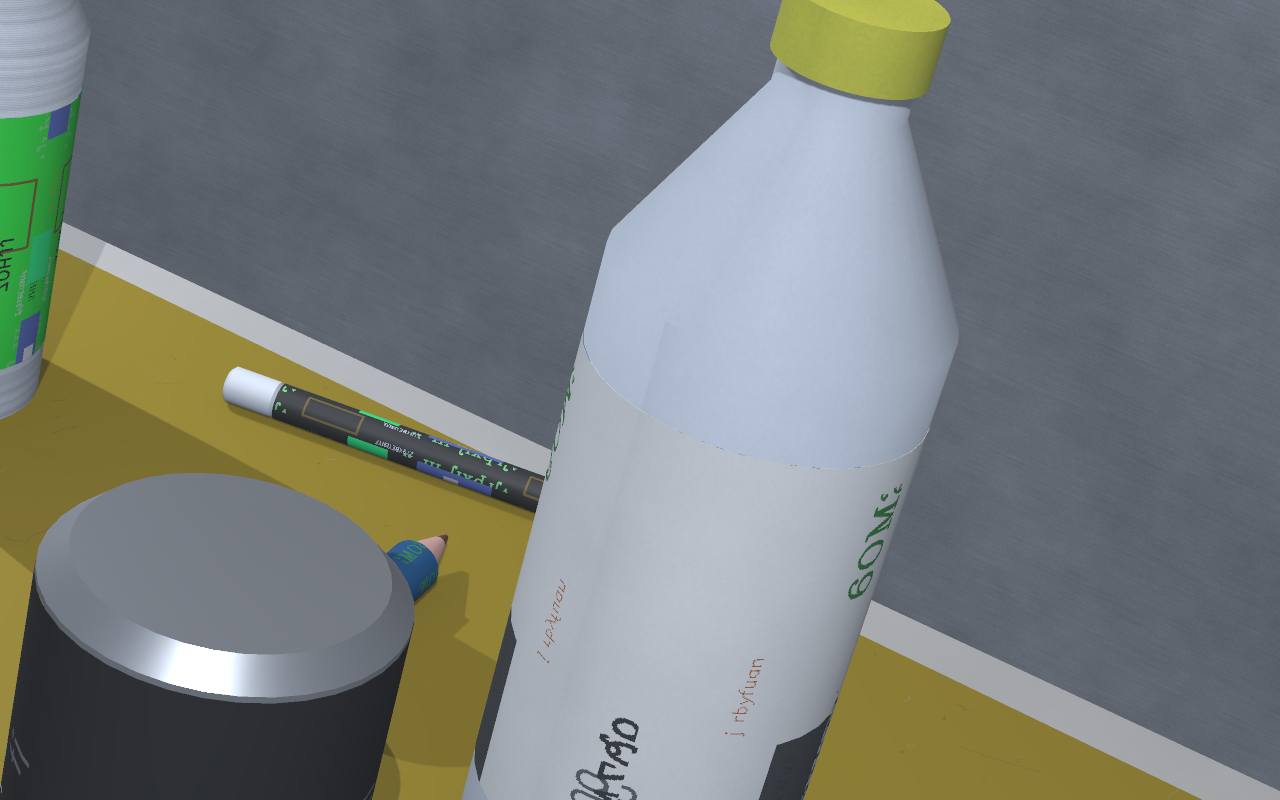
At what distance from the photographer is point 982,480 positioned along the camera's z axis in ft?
3.294

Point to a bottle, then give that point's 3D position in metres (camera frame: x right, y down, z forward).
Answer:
(734,440), at (0.017, 0.007, 0.453)

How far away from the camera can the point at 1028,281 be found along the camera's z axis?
0.967m

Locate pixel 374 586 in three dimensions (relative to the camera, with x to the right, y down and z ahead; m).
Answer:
(-0.037, 0.026, 0.353)

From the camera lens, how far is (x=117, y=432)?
632mm

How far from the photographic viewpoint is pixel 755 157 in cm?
45.1

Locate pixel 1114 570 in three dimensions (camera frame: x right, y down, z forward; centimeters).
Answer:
(18.7, 6.7, 99.2)

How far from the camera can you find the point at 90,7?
1120mm

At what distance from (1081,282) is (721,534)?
0.524 metres

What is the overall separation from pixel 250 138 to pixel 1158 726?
462 millimetres

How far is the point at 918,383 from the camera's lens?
45.9 centimetres

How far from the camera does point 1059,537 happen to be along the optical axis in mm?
998

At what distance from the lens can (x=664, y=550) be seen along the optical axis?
18.34 inches

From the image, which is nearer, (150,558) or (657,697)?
(150,558)

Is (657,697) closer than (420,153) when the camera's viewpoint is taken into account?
Yes

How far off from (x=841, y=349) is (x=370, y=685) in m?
0.137

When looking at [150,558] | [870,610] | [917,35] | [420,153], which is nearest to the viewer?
[150,558]

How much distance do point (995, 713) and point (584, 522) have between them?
17.9 centimetres
